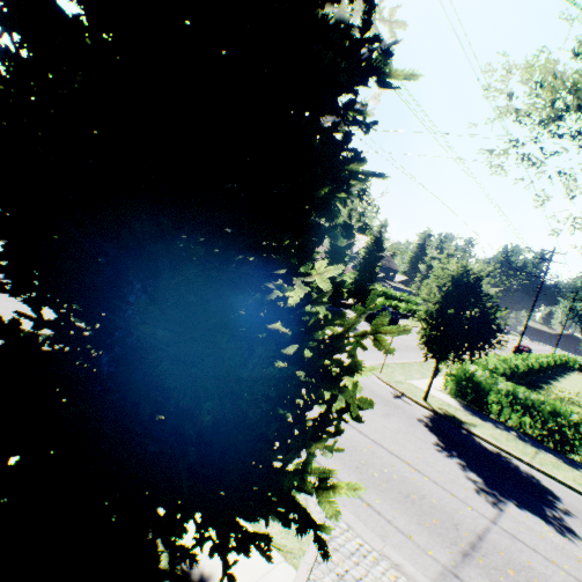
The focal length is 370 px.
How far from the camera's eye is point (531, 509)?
9600mm

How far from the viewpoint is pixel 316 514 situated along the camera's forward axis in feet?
22.4

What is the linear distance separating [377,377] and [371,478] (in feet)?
28.4

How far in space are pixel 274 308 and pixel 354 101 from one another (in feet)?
7.10

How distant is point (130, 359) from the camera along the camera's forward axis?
3.77 m

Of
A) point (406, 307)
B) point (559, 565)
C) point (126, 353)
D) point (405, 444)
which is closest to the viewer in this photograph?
point (126, 353)

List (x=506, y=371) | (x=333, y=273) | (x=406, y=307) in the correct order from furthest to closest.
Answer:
(x=406, y=307) → (x=506, y=371) → (x=333, y=273)

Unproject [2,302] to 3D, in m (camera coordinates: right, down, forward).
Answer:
(-8.95, 0.32, 11.98)

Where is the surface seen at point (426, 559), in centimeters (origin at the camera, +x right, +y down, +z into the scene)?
(241, 473, 668)

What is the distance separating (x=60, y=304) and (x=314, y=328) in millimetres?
2449

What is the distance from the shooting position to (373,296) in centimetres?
296

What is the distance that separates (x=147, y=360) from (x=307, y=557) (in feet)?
14.5

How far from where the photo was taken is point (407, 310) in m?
50.9

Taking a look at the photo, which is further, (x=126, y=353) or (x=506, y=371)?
(x=506, y=371)

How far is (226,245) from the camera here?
13.9 ft

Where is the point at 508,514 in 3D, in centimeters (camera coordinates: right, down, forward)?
(530, 541, 904)

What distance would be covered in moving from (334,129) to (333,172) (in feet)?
3.51

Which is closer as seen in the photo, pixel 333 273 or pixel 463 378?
pixel 333 273

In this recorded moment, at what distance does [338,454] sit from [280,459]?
6867mm

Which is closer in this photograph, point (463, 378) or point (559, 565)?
point (559, 565)

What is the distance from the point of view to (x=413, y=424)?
42.5 ft

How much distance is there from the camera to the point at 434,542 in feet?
23.6

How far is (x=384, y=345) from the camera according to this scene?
8.50 feet
